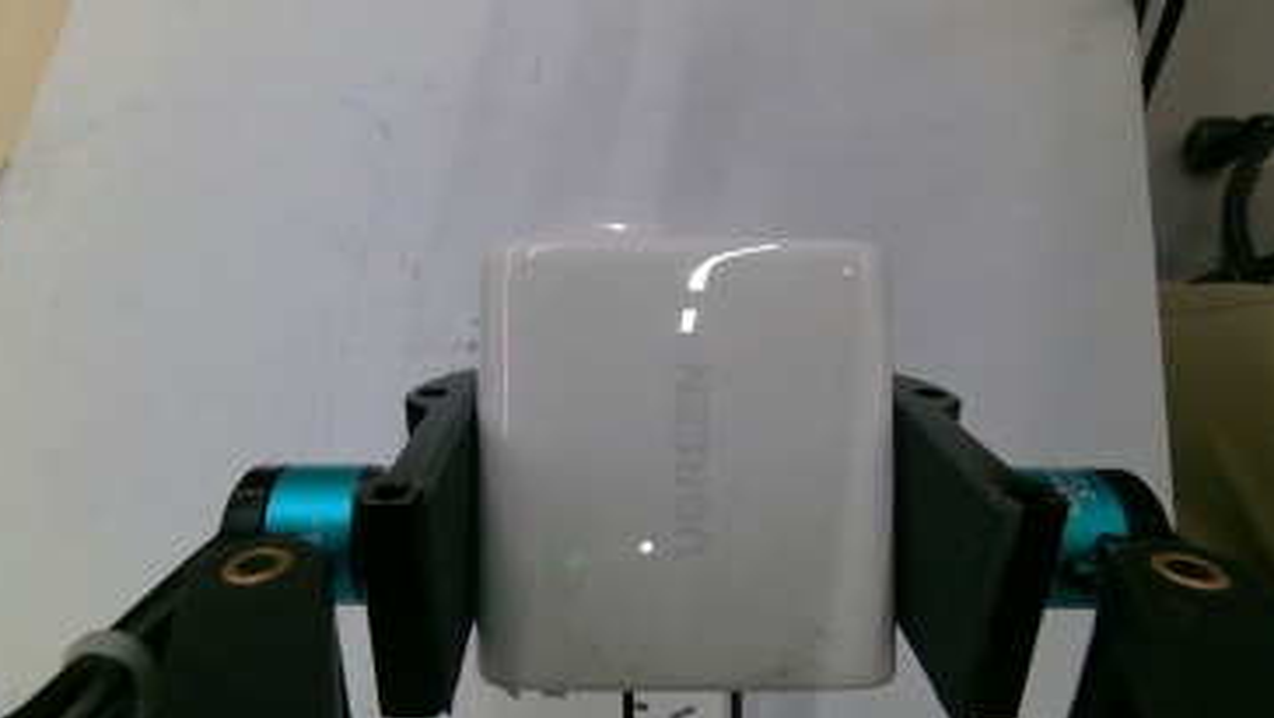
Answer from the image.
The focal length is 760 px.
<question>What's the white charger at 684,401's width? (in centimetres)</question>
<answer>4.9 cm</answer>
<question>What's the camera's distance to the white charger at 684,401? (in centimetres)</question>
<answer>9.1 cm</answer>
